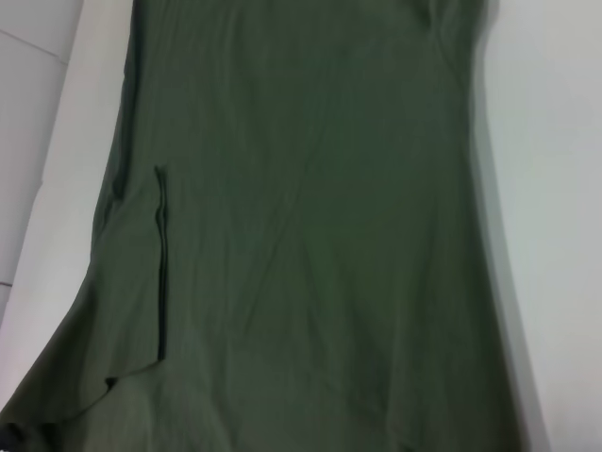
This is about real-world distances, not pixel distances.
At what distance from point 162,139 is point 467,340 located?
0.38m

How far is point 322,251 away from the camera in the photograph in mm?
318

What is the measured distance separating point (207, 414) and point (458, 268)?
0.648ft

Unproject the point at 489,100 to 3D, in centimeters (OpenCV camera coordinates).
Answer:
(8.6, -5.7, 26.3)

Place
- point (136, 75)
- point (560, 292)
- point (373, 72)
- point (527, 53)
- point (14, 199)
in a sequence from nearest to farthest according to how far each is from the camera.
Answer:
point (560, 292) → point (527, 53) → point (373, 72) → point (136, 75) → point (14, 199)

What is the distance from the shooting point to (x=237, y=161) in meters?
0.42

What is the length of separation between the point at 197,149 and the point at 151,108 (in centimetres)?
14.5

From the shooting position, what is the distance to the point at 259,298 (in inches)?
13.81

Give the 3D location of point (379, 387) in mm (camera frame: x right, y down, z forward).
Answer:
(37, 75, 266)

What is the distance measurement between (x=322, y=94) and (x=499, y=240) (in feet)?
0.53

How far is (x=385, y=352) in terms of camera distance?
268 mm

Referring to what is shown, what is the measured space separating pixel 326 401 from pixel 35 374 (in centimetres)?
35.8

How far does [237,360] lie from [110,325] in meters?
0.19

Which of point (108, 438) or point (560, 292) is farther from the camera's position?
point (108, 438)

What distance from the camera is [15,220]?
0.89 m

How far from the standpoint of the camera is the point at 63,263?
676 millimetres

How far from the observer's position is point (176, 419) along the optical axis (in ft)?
1.27

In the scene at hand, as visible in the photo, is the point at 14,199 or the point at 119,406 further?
the point at 14,199

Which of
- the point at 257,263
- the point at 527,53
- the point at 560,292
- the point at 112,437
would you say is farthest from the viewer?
the point at 112,437

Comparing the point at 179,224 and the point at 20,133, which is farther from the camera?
the point at 20,133

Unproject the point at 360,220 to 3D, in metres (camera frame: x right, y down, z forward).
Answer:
(0.032, -0.003, 0.301)

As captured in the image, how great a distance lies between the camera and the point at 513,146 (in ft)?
0.81

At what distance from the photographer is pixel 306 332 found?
309mm
